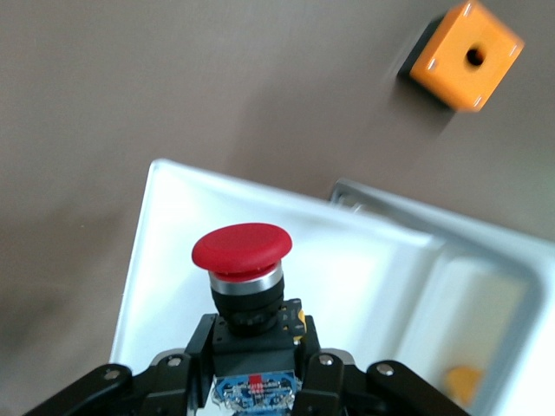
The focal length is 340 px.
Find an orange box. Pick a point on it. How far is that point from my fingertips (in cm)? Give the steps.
Where the fingertips would meet: pixel (257, 331), depth ~ 16.4 cm
Orange box: pixel (471, 51), depth ~ 33.7 cm
Forward = object depth - fingertip depth = 33.7 - 16.4 = 17.3 cm
Right of the fingertips ~ 20.5 cm
Down from the fingertips ~ -22.0 cm
Distance = sqrt(forward**2 + right**2 + down**2) = sqrt(17.3**2 + 20.5**2 + (-22.0)**2) = 34.7 cm
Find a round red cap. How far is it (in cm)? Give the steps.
Position in the image: (241, 249)
Opposite edges: (192, 252), (292, 244)
Span in pixels = sqrt((292 - 192)**2 + (252 - 244)**2) = 100 px
Actual span ~ 3.9 cm
Depth = focal length * actual span / span in pixels = 340 * 3.9 / 100 = 13.3 cm
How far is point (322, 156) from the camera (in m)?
0.402
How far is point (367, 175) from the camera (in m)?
0.415
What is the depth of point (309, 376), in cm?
10.4
